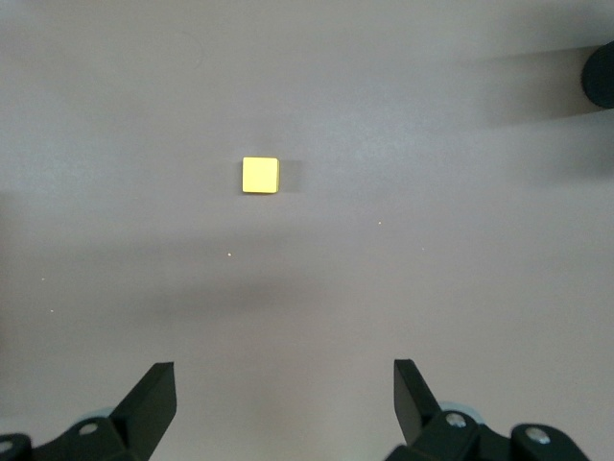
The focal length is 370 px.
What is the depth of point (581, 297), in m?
0.604
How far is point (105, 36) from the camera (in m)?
0.554
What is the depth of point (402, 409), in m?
0.134
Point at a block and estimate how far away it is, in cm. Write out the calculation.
Position in the image: (260, 176)
Edge pixels: (242, 175), (279, 175)
Apparent size = 279 − 242 = 37 px
Actual size ≈ 5.5 cm
Distance = focal length × actual size / apparent size = 370 × 5.5 / 37 = 55.0 cm
